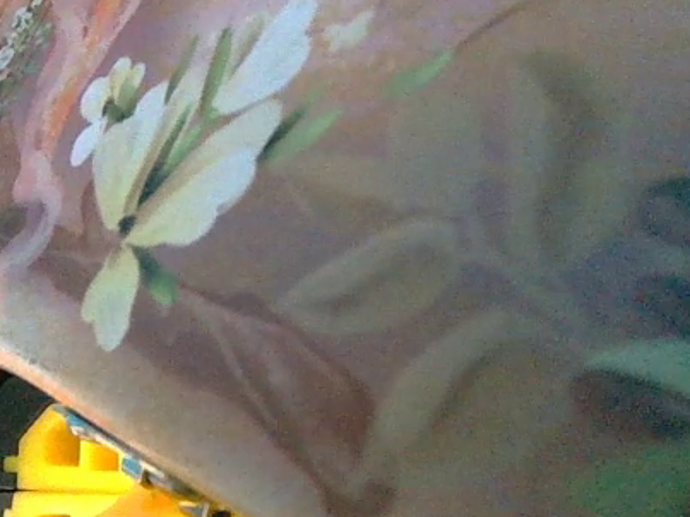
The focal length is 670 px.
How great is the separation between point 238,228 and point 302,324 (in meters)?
0.015

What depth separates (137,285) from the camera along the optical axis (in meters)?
0.081

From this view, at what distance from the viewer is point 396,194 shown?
0.068m

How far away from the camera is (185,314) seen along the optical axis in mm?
76

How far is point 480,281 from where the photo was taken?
0.204 ft

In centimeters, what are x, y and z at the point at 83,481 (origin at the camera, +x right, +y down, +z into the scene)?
(-5.6, 4.8, 13.9)

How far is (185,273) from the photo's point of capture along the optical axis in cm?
7.8

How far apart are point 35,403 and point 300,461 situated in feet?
0.353

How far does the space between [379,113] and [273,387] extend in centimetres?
3.1

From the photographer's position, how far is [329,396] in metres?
0.065

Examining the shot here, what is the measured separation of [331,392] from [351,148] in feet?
0.084

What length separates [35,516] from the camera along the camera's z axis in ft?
0.453

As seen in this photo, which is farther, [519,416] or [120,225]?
[120,225]

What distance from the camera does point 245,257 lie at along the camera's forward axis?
7.4 centimetres

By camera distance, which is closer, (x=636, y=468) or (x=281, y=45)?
(x=636, y=468)

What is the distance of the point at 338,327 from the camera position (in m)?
0.067

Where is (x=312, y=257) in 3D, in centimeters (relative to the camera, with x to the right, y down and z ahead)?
(-0.4, 0.0, 7.0)

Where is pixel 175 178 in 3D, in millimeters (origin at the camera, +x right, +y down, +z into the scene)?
(-22, -10, 84)
